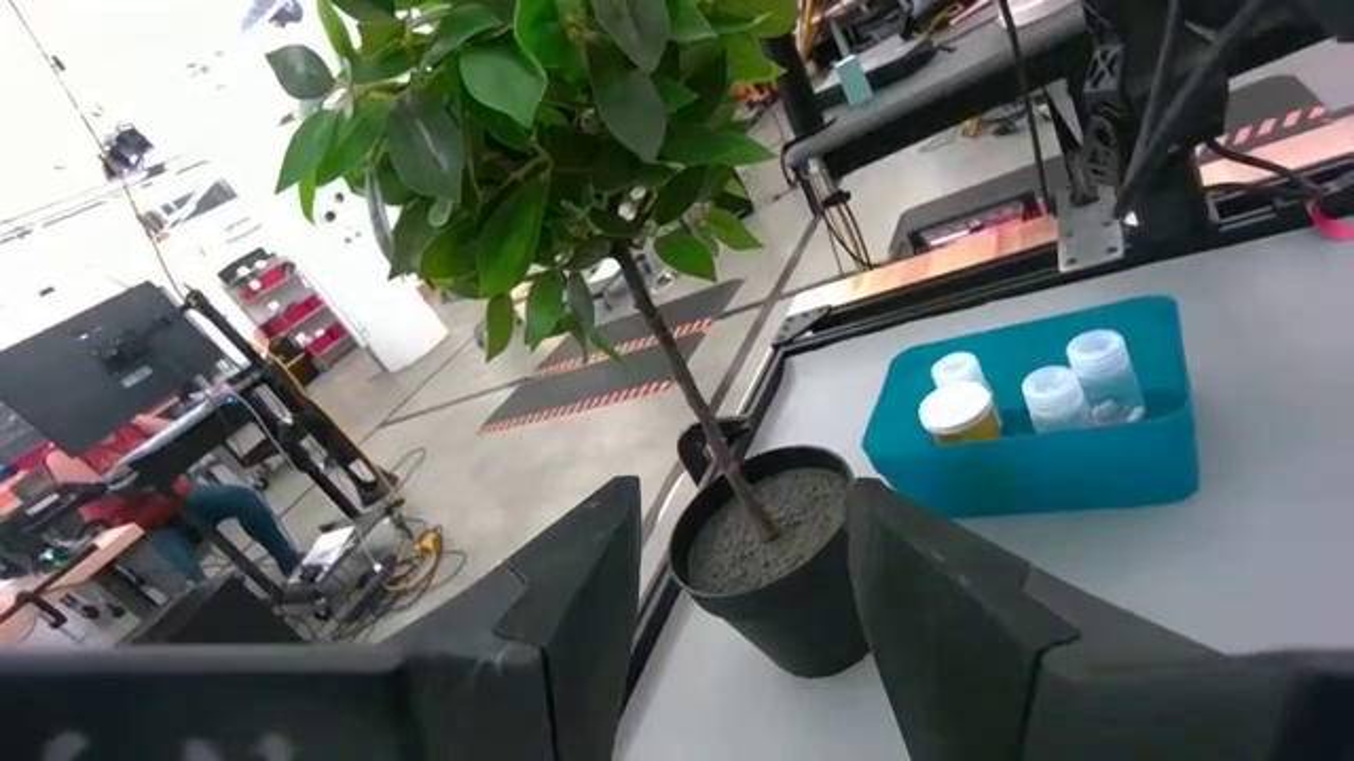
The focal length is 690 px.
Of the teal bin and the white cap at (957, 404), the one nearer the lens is the teal bin.
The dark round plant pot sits 366 mm from the camera.
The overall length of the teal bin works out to 205 mm.
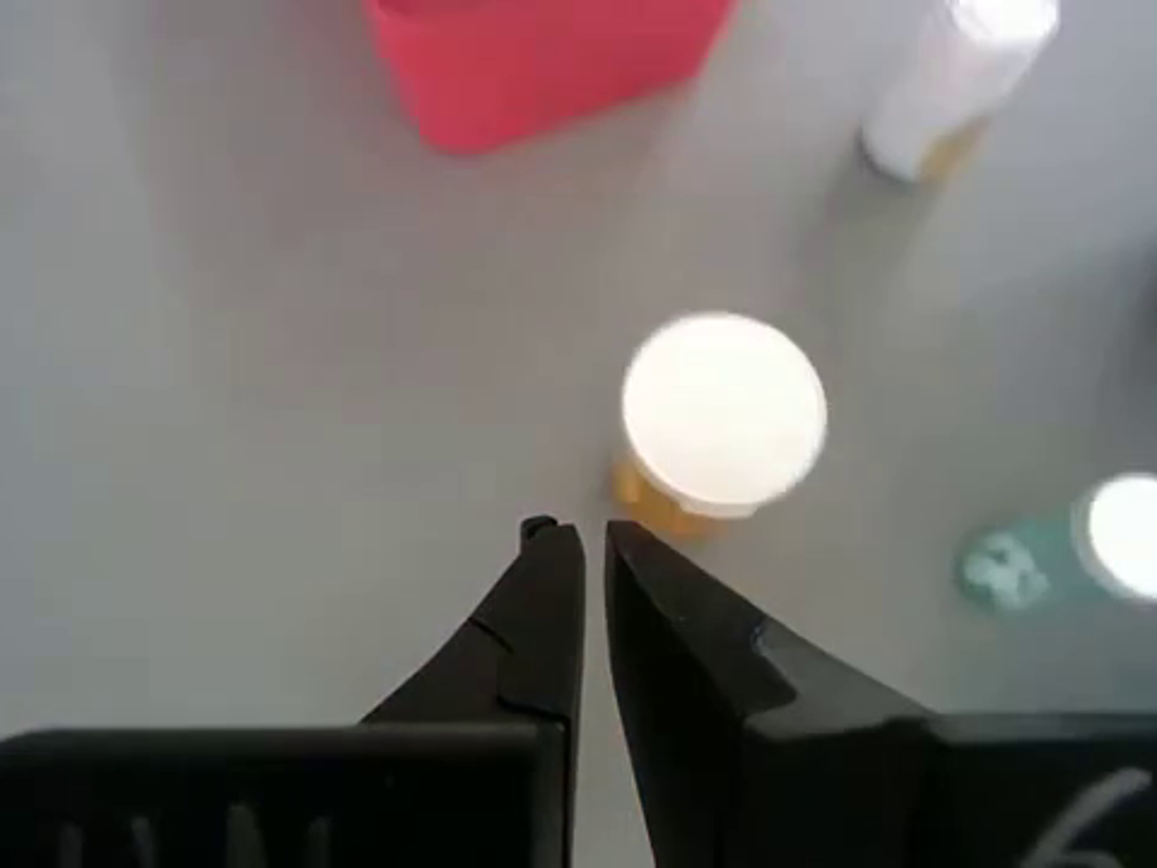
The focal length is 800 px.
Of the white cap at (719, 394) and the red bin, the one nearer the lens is the white cap.
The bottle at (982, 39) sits 210 mm from the camera.
